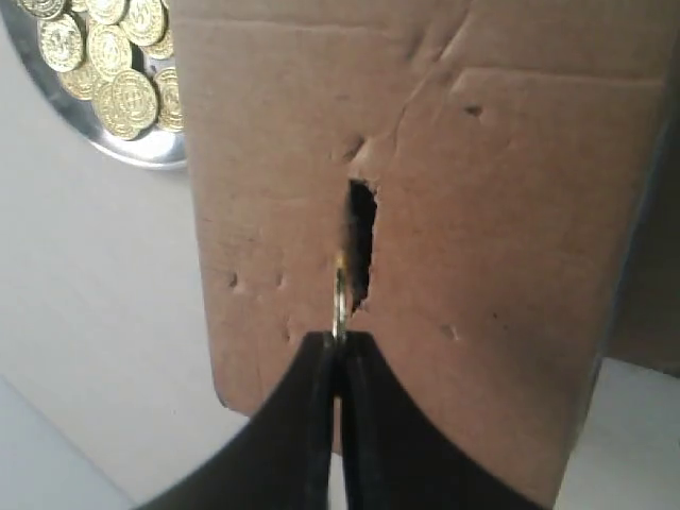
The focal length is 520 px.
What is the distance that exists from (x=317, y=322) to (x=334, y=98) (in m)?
0.076

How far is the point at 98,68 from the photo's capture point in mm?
322

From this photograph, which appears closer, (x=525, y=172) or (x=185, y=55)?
(x=525, y=172)

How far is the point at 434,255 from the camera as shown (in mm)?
150

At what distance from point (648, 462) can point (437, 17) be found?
0.252m

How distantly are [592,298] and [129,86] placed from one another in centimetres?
28.1

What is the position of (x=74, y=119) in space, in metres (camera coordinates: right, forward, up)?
(-0.170, 0.342, 0.073)

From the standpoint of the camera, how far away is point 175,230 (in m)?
0.351

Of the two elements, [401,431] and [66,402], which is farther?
[66,402]

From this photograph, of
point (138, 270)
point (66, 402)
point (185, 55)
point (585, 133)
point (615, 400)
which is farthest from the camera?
point (66, 402)

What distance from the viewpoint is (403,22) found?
13.0 cm

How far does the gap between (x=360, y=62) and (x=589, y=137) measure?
0.059 meters

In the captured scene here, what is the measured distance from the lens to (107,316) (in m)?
0.422

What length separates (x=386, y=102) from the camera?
0.457 ft

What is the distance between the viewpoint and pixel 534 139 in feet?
0.414

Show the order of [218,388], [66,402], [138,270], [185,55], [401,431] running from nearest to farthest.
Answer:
[401,431]
[185,55]
[218,388]
[138,270]
[66,402]

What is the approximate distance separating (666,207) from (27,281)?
47.1 cm

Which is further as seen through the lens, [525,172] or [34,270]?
[34,270]

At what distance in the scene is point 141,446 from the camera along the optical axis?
0.474 m

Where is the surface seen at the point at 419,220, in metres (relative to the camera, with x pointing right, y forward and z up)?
(0.023, 0.148, 0.003)

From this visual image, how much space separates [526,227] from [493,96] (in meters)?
0.035

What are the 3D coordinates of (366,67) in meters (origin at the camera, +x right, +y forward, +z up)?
(0.007, 0.138, 0.043)

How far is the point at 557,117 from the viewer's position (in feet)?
0.401
